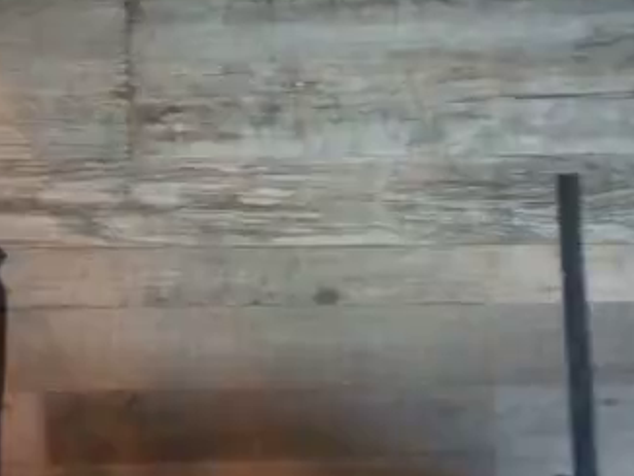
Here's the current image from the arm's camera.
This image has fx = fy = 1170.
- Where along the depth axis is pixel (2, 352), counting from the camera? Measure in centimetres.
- It's about 91.5 centimetres away.
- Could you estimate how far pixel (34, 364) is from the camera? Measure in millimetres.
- Somewhere near 916 millimetres.
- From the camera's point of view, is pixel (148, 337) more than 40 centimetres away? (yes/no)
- yes
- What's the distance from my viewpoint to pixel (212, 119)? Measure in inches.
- I'd estimate 36.9 inches.
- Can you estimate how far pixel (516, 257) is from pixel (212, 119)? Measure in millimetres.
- Around 267 millimetres, point to point.
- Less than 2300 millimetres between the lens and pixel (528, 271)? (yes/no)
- yes
